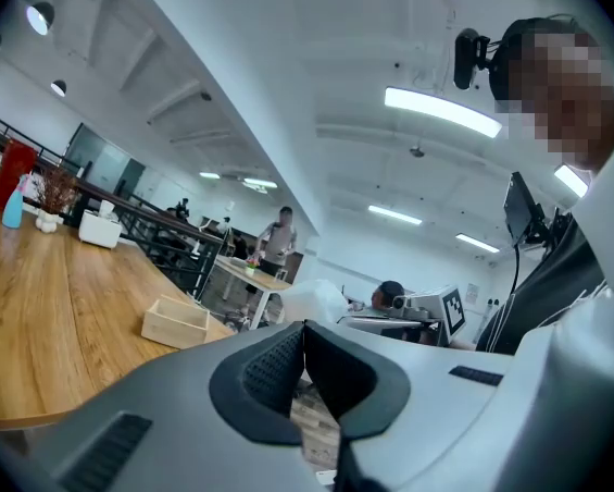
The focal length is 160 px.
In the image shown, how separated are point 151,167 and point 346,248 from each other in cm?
733.3

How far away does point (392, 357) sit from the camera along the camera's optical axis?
67 millimetres

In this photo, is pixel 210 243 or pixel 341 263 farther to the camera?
pixel 341 263

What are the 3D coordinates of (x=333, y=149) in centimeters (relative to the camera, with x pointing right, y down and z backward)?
(55.2, -197.7, -307.5)

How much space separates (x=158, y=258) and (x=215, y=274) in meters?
1.654

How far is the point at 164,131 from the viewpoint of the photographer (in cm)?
377.4

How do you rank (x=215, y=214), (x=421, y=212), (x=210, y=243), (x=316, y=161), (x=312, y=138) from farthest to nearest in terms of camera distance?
(x=215, y=214)
(x=421, y=212)
(x=316, y=161)
(x=312, y=138)
(x=210, y=243)

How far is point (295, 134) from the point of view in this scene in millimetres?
2220

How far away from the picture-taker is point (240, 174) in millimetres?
4988

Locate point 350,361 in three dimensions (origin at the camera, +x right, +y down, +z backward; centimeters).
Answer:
(2.2, 5.8, -7.2)

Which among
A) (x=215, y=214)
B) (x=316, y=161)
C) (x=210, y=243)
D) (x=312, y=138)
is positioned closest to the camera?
(x=210, y=243)

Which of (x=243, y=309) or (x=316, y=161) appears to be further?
(x=316, y=161)

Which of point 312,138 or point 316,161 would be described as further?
point 316,161

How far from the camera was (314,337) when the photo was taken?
0.095m

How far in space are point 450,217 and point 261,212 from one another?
557.7 cm

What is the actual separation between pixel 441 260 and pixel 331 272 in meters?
3.278

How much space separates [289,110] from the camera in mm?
1882

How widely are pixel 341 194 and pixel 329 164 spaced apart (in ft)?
3.721

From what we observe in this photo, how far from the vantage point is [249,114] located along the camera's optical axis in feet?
4.427

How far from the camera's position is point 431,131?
6.157 ft

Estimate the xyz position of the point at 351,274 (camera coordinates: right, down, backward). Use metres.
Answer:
(1.282, 0.833, -4.651)

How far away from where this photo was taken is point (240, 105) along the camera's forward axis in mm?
1205

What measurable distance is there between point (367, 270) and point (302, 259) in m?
1.970
